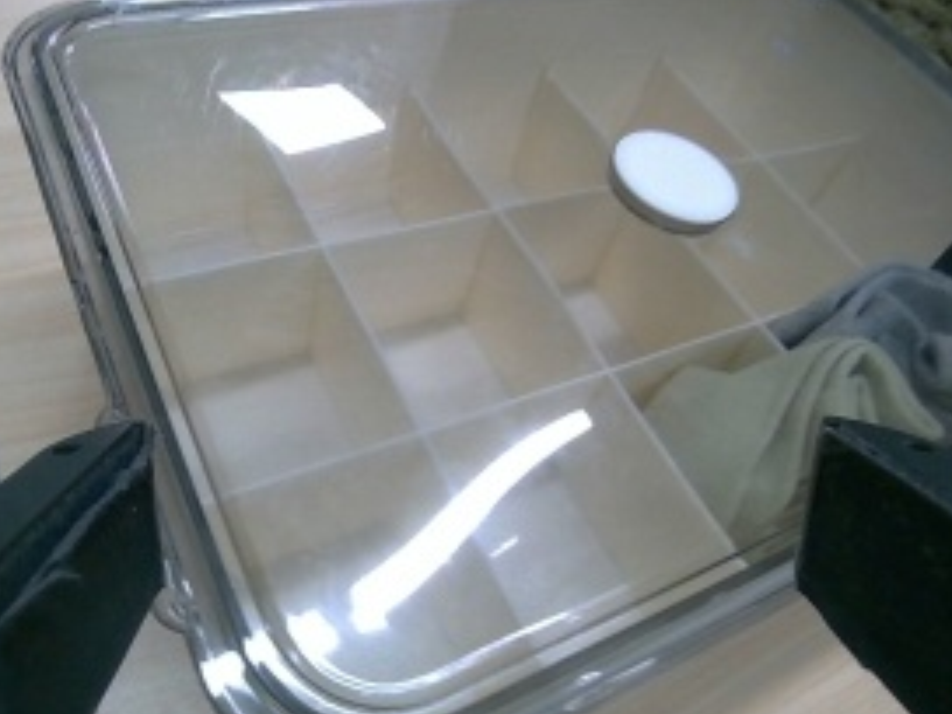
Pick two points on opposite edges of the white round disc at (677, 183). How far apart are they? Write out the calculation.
Actual size ≈ 3.4 cm
Opposite edges: (614, 152), (733, 211)
Apparent size = √((733 − 614)² + (211 − 152)²) = 133 px
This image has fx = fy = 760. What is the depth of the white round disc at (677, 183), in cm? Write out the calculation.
Distance from the camera = focal length × actual size ÷ apparent size = 760 × 3.4 ÷ 133 = 19.4 cm
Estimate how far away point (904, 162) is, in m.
0.283
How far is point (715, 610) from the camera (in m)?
0.138
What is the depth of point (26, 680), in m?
0.065
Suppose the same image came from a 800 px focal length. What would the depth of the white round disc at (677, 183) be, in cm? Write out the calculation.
Distance from the camera = focal length × actual size ÷ apparent size = 800 × 3.4 ÷ 133 = 20.5 cm
